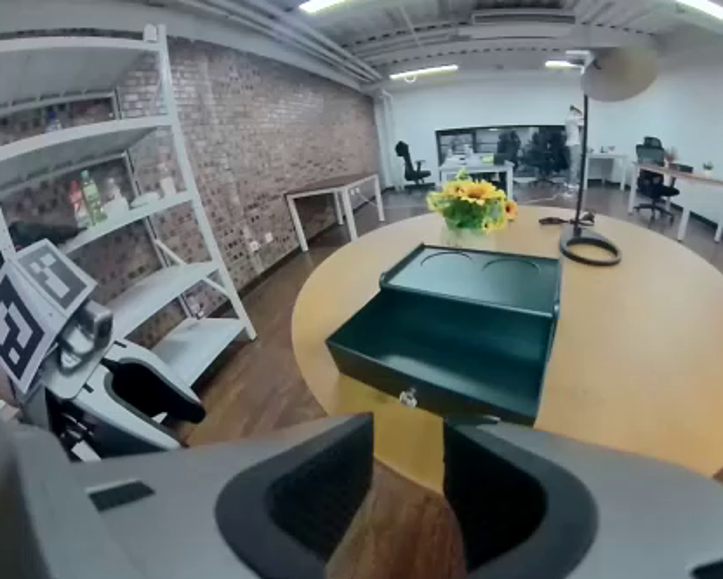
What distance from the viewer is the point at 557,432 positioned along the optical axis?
18.4 cm

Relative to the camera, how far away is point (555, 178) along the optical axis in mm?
4027

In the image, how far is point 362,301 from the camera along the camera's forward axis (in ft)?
1.532

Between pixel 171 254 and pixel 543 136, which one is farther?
pixel 543 136

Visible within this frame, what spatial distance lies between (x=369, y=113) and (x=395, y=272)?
18.887 feet

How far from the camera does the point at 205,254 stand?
2063 mm

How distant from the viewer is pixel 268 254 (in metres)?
2.723

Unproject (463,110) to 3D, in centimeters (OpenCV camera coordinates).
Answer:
(186.0, -352.0, 426.2)

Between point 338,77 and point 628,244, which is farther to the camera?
point 338,77

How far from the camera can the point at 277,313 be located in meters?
1.993

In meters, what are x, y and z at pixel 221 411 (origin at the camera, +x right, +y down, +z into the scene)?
(-0.735, 0.616, 1.243)

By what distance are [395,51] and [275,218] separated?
3.284m

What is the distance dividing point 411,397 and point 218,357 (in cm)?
177.4

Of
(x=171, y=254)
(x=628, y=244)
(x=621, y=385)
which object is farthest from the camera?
(x=171, y=254)

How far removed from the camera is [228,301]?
7.426 ft

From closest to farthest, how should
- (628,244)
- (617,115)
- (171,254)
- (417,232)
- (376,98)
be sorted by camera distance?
(628,244)
(417,232)
(171,254)
(617,115)
(376,98)

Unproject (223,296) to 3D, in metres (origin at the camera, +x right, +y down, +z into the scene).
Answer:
(-1.203, 0.059, 2.217)

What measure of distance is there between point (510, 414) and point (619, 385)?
0.163m

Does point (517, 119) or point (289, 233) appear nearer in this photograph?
point (289, 233)

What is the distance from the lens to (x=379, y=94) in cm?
471.8

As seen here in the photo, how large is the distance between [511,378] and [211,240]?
1.624 meters

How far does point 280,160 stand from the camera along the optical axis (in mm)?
2791

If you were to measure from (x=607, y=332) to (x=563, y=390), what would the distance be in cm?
13.1
